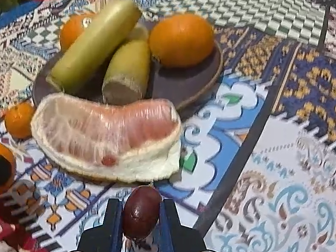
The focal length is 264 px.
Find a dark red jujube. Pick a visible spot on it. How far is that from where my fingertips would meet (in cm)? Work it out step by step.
Where the fingertips would meet: pixel (140, 217), depth ≈ 12.9 cm
Dark red jujube: pixel (142, 211), depth ≈ 11.8 cm
Forward = object depth - fingertip depth = 11.8 - 12.9 = -1.1 cm
Right of the fingertips ≈ 0.1 cm
Down from the fingertips ≈ -0.6 cm
Distance = sqrt(forward^2 + right^2 + down^2) = sqrt((-1.1)^2 + 0.1^2 + (-0.6)^2) = 1.3 cm
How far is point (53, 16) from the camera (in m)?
0.431
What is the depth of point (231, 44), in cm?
27.2
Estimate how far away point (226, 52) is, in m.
0.250
